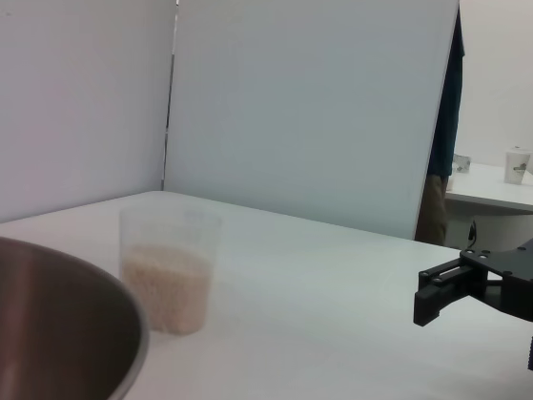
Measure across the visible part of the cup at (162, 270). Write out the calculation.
Real size ≈ 5.9 cm
Edge pixels: (120, 270), (213, 270)
Apparent size = 213 − 120 = 93 px
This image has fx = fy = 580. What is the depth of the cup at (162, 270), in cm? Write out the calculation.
Depth = focal length × real size ÷ apparent size = 580 × 5.9 ÷ 93 = 36.8 cm
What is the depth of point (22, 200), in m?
0.631
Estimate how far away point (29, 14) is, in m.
0.588
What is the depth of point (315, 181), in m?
0.832
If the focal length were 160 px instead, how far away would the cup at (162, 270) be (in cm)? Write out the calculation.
Depth = focal length × real size ÷ apparent size = 160 × 5.9 ÷ 93 = 10.2 cm
